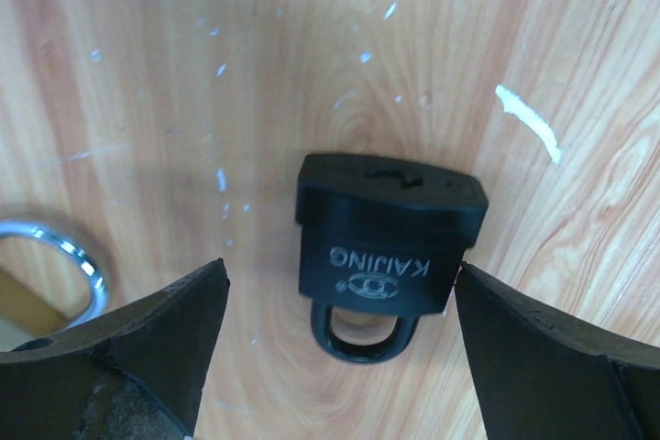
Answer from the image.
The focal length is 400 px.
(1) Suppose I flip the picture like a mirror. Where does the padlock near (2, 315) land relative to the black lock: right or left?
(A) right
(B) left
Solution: A
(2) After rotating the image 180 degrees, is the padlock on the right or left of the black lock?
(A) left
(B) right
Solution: B
